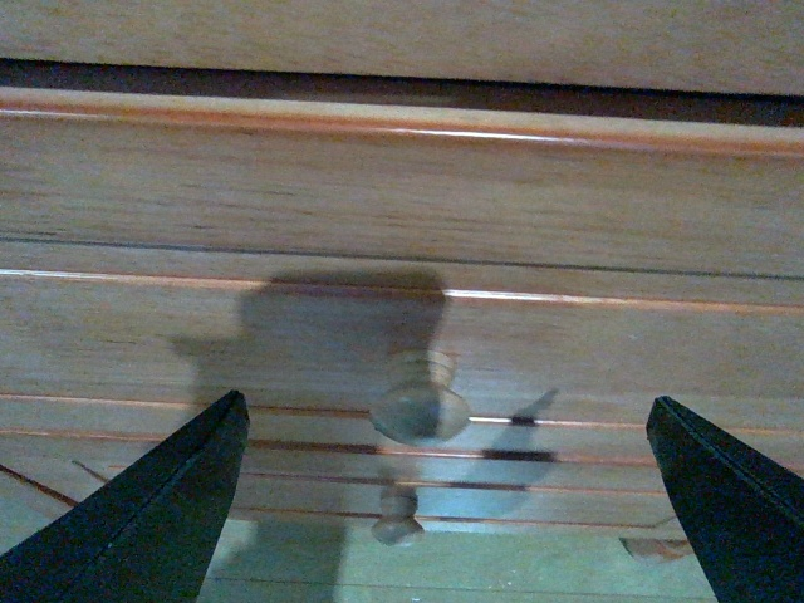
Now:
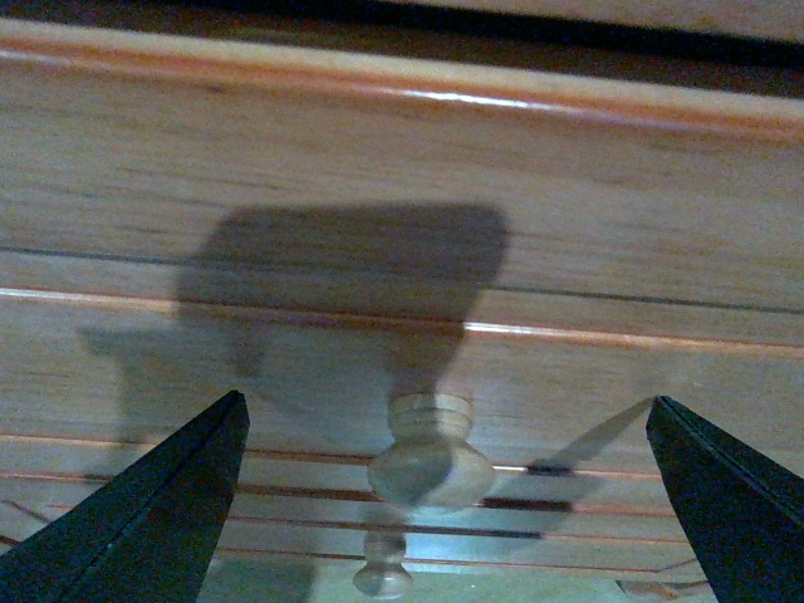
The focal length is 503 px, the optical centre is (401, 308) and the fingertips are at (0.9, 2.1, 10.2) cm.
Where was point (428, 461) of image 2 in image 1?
[415, 399]
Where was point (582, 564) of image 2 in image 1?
[581, 520]
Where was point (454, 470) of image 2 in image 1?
[436, 406]
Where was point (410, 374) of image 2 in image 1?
[401, 334]
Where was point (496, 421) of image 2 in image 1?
[477, 374]
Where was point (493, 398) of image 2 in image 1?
[470, 353]
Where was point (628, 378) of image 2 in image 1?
[574, 332]
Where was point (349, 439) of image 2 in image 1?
[360, 394]
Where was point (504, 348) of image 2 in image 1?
[472, 310]
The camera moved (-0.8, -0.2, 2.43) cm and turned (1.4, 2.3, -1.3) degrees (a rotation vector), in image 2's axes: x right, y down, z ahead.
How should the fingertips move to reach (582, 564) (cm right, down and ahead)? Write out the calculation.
Match in image 1: (581, 520)
Lens distortion: small
With the camera's turn undone = (581, 520) rotated by (-1.4, -2.3, 1.3) degrees = (555, 536)
Parallax in y = 536 - 564 = -28 px
Pixels from centre = 536 - 308 = 228 px
Depth = (focal length · move down - pixels from centre · move ahead) / parallax = (503 · (-0.2) - 228 · 2.43) / (-28) = (-100.6 - 554.04) / (-28) = -654.64 / (-28) = 23.4 cm
Right of the camera = (x - centre x) · depth / focal length = (582 - 401) · 23.4 / 503 = 8.4 cm
Down from the camera = (y - centre y) · depth / focal length = (564 - 308) · 23.4 / 503 = 11.9 cm
Offset = (right, down, depth) - fingertips = (8.4, 11.9, 23.4) - (0.9, 2.1, 10.2) = (7.5, 9.8, 13.2) cm
If I closed now, would that point be between the fingertips? no
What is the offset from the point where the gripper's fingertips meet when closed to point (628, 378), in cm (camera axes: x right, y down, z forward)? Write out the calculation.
Match in image 1: (574, 332)
Lens distortion: small
With the camera's turn undone = (574, 332) rotated by (-1.4, -2.3, 1.3) degrees = (551, 348)
Parallax in x = 551 - 628 = -77 px
Pixels from centre = 551 - 401 = 150 px
Depth = (focal length · move right - pixels from centre · move ahead) / parallax = (503 · (-0.8) - 150 · 2.43) / (-77) = (-402.4 - 364.5) / (-77) = -766.9 / (-77) = 10.0 cm
Right of the camera = (x - centre x) · depth / focal length = (628 - 401) · 10.0 / 503 = 4.5 cm
Down from the camera = (y - centre y) · depth / focal length = (378 - 308) · 10.0 / 503 = 1.4 cm
Offset = (right, down, depth) - fingertips = (4.5, 1.4, 10.0) - (0.9, 2.1, 10.2) = (3.6, -0.7, -0.2) cm
If I closed now, would that point be between the fingertips? maybe
